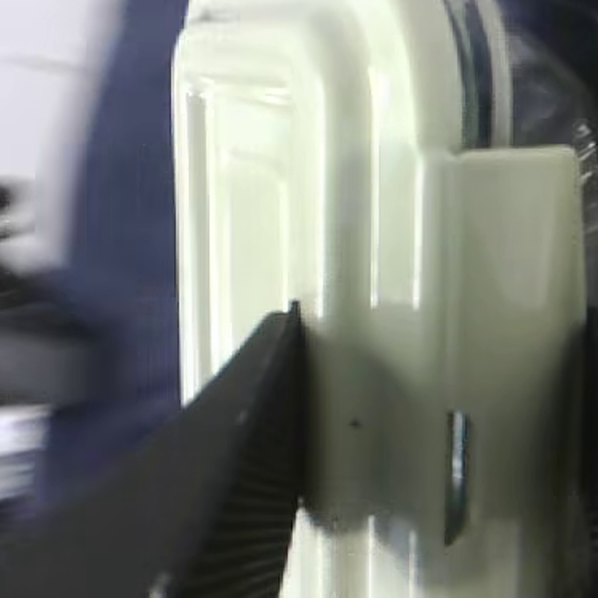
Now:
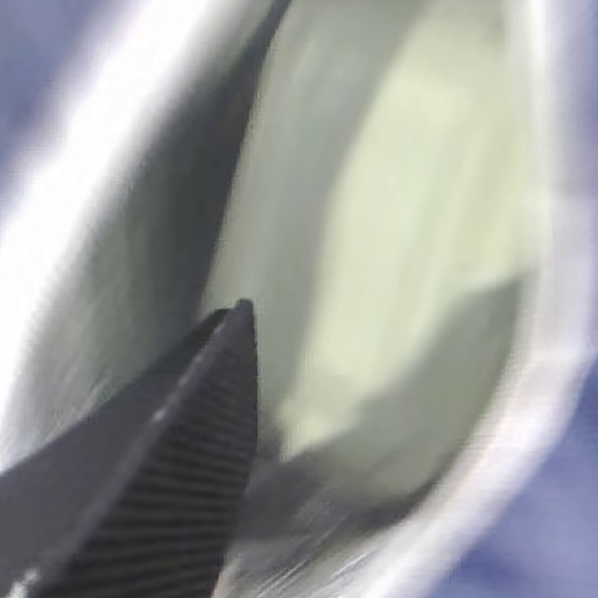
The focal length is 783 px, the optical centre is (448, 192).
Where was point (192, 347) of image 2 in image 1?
on the gripper
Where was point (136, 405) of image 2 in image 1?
on the gripper
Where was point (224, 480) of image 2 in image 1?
on the gripper
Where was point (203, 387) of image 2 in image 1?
on the gripper
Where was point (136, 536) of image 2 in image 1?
on the gripper
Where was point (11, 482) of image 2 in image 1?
on the gripper
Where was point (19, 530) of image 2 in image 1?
on the gripper
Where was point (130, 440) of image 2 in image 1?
on the gripper
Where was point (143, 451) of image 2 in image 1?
on the gripper
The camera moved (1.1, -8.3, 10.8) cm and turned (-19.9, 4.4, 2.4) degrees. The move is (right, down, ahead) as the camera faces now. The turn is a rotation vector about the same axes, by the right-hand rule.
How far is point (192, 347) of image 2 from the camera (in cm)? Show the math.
Same point in image 1: it moves with the camera, so can't triangulate
Estimated depth ≈ 10.2 cm
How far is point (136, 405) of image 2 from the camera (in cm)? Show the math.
Same point in image 1: it moves with the camera, so can't triangulate
Estimated depth ≈ 8.8 cm
